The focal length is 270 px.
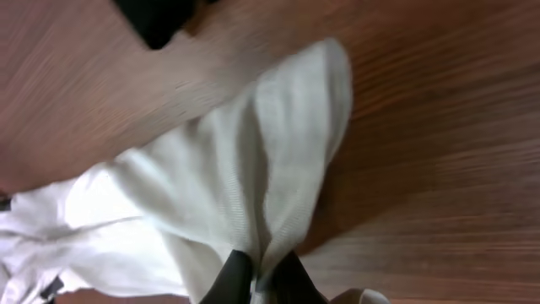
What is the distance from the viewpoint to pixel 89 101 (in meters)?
0.231

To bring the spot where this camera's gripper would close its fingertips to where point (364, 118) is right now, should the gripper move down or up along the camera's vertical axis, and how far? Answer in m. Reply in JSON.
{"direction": "up", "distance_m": 0.051}

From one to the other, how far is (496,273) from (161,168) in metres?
0.221

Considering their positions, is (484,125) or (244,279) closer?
(244,279)

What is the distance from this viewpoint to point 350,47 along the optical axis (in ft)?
0.423

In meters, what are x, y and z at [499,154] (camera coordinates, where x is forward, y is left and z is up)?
(0.119, -0.102, -0.002)

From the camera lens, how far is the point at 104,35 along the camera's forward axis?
19.5 centimetres

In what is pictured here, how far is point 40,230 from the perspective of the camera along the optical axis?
35.9cm

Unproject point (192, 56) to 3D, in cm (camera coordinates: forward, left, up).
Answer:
(16.9, 4.6, 5.9)

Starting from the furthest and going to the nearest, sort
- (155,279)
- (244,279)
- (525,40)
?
(155,279), (525,40), (244,279)

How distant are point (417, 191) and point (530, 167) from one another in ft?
0.148

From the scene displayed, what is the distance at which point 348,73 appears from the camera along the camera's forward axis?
134mm

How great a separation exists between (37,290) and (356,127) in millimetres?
512

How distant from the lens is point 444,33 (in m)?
0.112

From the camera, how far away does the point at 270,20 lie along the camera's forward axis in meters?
0.140

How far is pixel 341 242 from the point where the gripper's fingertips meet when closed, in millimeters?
95

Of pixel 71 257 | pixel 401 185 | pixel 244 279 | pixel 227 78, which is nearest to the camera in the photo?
pixel 244 279

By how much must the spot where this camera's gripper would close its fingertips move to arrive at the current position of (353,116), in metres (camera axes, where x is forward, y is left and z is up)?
(0.046, -0.045, 0.053)

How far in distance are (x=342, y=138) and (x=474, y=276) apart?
0.337 feet

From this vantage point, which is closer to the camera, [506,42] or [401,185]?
[506,42]

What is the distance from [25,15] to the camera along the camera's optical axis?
22.4 cm

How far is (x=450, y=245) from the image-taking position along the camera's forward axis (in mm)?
144

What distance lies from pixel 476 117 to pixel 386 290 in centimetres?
11.8

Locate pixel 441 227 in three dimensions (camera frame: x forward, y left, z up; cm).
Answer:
(14.3, -9.2, -4.0)

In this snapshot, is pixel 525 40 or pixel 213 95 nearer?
pixel 525 40

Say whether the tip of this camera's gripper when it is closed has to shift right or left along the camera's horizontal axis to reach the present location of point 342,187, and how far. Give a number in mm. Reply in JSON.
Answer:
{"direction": "right", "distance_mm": 44}
